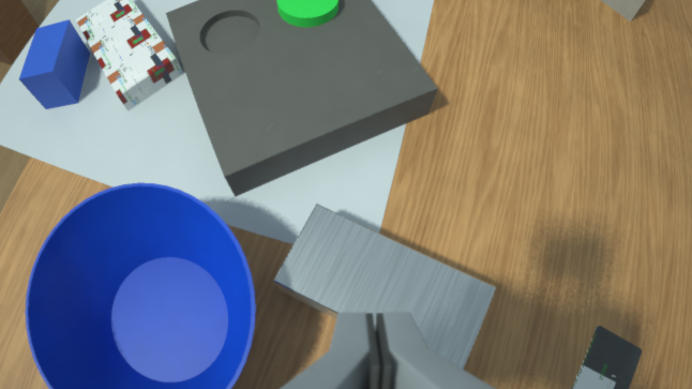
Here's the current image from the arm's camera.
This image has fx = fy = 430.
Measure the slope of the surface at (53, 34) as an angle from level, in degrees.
0 degrees

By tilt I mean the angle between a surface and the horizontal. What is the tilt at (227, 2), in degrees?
0 degrees

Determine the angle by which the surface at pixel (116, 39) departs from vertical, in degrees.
90 degrees

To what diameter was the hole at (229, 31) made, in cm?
5.4 centimetres

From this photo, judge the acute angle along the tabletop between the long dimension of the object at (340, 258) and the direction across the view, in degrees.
26 degrees

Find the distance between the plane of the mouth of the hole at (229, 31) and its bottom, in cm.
0.8 centimetres

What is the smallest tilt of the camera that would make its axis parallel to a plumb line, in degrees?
22 degrees

